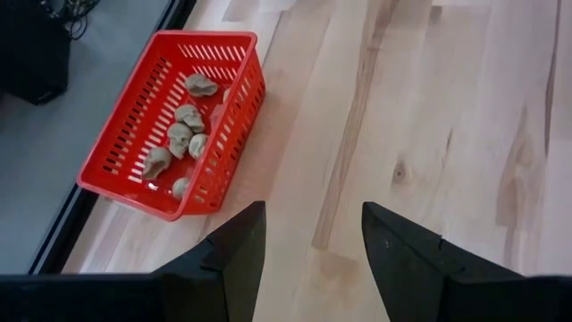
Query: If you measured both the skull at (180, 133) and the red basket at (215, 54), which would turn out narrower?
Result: the skull
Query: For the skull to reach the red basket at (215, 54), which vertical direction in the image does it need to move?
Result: up
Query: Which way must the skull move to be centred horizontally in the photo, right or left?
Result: right
